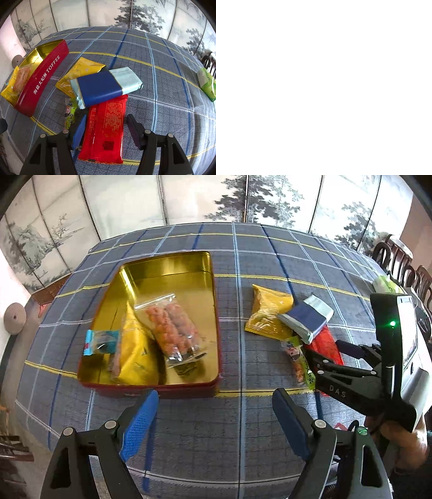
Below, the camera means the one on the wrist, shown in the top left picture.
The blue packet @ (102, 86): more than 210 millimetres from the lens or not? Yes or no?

no

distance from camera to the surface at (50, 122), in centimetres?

11.7 centimetres

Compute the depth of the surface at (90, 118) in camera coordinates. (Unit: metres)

0.112 metres

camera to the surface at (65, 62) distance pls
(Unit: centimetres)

19.9 centimetres

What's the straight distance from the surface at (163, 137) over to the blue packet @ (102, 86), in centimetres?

10.5 centimetres

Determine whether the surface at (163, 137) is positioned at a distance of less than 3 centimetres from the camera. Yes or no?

no

